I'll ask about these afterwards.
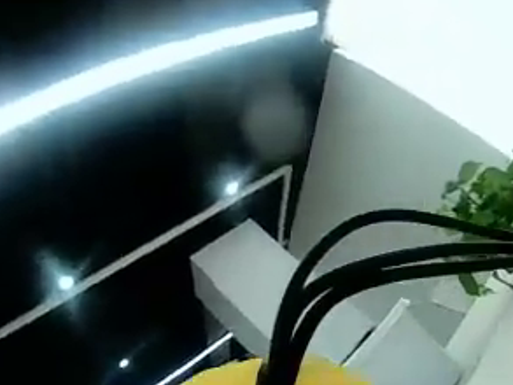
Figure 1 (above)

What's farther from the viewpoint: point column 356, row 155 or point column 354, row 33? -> point column 356, row 155
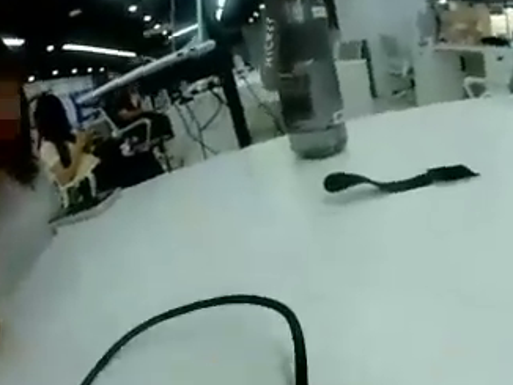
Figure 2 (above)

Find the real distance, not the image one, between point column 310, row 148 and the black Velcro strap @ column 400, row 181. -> 0.14 m
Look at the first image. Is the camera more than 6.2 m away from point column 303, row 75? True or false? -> false
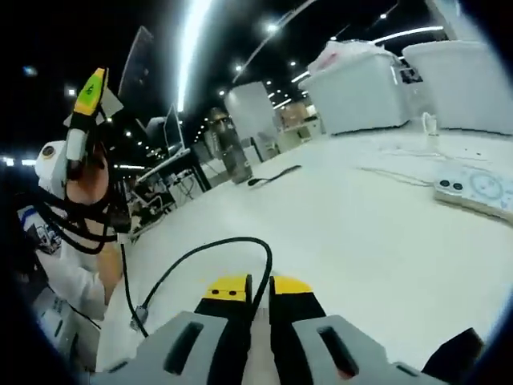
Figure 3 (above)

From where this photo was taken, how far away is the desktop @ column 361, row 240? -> 0.13 m
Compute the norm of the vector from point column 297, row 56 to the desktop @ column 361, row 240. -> 5.31 m
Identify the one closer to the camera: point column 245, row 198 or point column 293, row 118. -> point column 245, row 198
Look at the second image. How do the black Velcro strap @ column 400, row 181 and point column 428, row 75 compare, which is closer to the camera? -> the black Velcro strap @ column 400, row 181
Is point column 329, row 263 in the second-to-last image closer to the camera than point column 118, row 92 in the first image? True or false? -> true
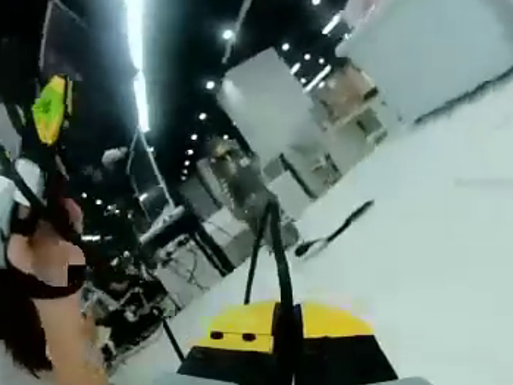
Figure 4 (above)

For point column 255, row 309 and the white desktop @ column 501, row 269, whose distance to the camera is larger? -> the white desktop @ column 501, row 269
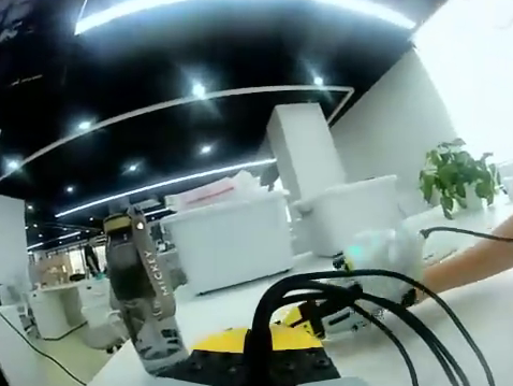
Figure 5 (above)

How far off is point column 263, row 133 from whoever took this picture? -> 4.43 m
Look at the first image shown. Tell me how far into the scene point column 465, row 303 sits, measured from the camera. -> 1.25 m
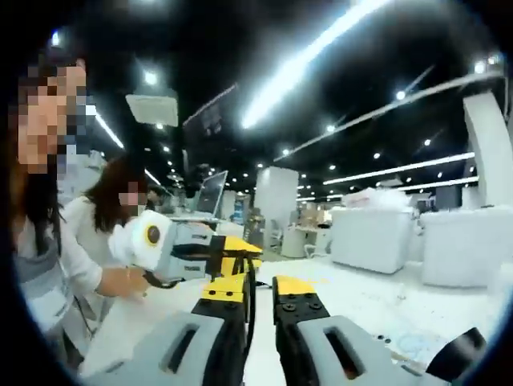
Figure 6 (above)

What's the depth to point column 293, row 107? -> 2.88 m
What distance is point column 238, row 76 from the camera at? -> 2.04 m
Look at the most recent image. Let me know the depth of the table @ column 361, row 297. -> 0.35 m
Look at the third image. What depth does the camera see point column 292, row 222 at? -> 0.20 m
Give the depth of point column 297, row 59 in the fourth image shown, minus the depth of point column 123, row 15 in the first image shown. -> 3.56 m
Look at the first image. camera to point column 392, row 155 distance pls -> 3.01 m
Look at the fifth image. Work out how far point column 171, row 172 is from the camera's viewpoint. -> 4.93 m
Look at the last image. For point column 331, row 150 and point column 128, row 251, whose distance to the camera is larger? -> point column 331, row 150
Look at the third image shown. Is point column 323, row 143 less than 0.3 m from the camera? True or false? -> false
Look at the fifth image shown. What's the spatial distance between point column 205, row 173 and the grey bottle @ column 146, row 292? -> 5.01 m
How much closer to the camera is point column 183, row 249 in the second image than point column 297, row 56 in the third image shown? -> 3.32 m
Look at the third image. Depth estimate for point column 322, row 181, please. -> 0.28 m
